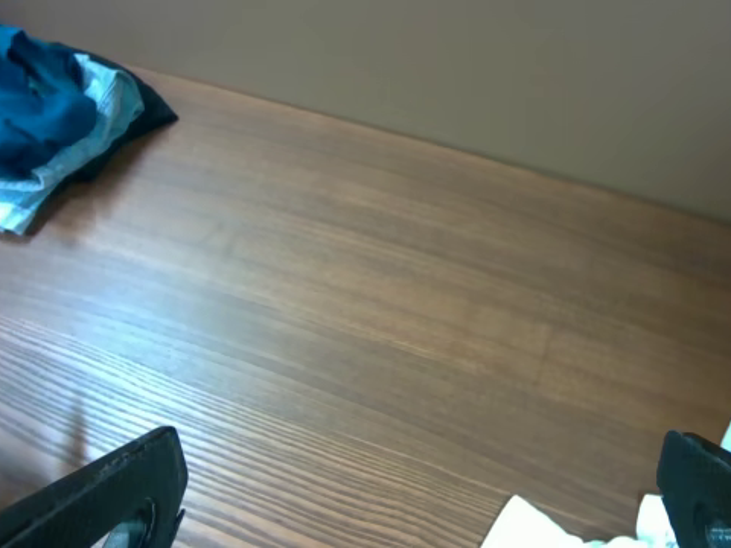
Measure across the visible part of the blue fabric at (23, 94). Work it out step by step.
Real size ≈ 18.7 cm
Endpoints: (23, 32), (23, 175)
Size in pixels = 175 - 32 = 143 px
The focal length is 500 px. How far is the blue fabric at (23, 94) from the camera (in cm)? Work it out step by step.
Depth = focal length · real size / size in pixels = 500 · 18.7 / 143 = 65.4 cm
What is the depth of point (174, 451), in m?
0.09
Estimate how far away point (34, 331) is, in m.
0.58
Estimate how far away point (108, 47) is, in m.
0.89
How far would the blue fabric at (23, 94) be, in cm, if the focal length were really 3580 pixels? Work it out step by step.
Depth = focal length · real size / size in pixels = 3580 · 18.7 / 143 = 468.2 cm
